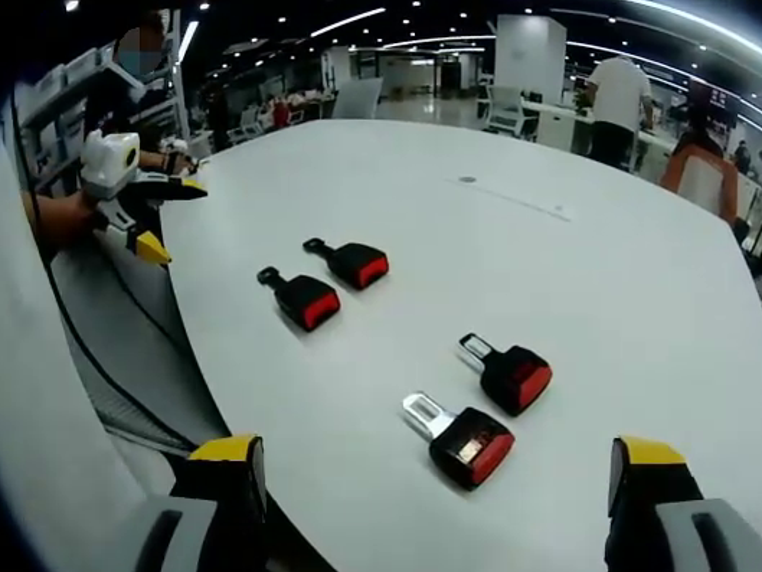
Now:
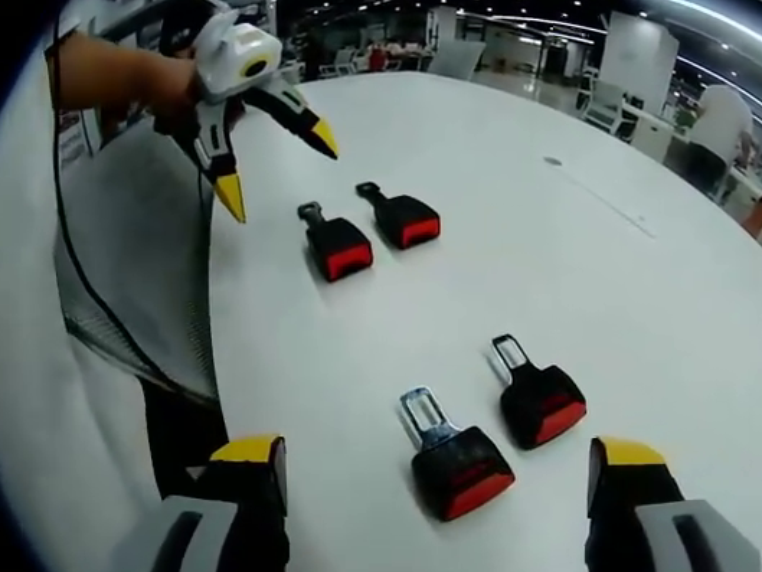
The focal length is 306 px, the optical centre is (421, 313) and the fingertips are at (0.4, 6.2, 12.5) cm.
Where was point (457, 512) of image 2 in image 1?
[480, 478]
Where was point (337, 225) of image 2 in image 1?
[300, 282]
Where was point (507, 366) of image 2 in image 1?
[477, 357]
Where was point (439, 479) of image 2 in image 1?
[456, 457]
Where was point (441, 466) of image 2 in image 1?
[454, 446]
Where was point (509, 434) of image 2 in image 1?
[496, 407]
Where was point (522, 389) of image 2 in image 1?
[494, 372]
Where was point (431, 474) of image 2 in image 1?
[448, 455]
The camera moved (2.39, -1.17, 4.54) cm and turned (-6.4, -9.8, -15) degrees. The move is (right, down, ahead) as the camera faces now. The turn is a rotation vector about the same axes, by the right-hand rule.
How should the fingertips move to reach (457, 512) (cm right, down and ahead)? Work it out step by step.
In image 1: (480, 478)
Lens distortion: too large to triangulate
Depth by eye: about 14.7 cm
Right of the camera: about 2.0 cm
Down from the camera: about 11.4 cm
From the fingertips = (right, down, depth) - fingertips = (2.0, 11.4, 14.7) - (0.4, 6.2, 12.5) = (1.6, 5.2, 2.2) cm
Between the fingers? no
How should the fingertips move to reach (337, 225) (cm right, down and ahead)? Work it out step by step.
In image 1: (300, 282)
Lens distortion: small
With the camera's turn undone = (300, 282) rotated by (6.4, 9.8, 15) degrees = (371, 227)
Disparity in x = 371 - 337 = 34 px
Pixels from centre = 371 - 421 = -50 px
Depth = (focal length * move right - pixels from centre * move ahead) / disparity = (306 * 2.39 - (-50) * 4.54) / 34 = (731.34 - (-227)) / 34 = 958.34 / 34 = 28.2 cm
Right of the camera: about -8.2 cm
Down from the camera: about -8.6 cm
From the fingertips = (right, down, depth) - fingertips = (-8.2, -8.6, 28.2) - (0.4, 6.2, 12.5) = (-8.6, -14.8, 15.7) cm
Between the fingers? no
